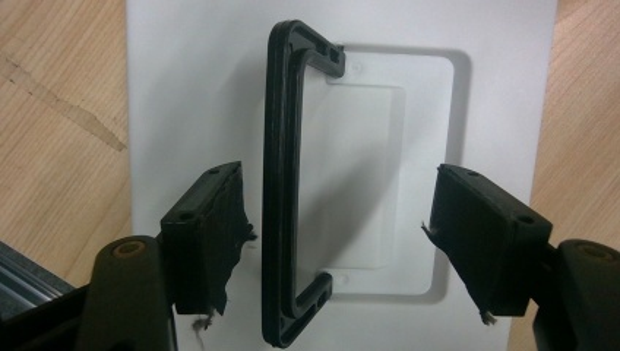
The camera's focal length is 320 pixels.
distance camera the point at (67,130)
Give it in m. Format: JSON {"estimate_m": 0.162}
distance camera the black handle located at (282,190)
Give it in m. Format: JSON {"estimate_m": 0.096}
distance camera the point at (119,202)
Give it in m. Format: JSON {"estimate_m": 0.167}
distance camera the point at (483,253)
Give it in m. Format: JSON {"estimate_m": 0.078}
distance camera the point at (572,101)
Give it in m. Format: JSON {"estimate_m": 0.156}
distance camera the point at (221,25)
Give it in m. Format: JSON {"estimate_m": 0.132}
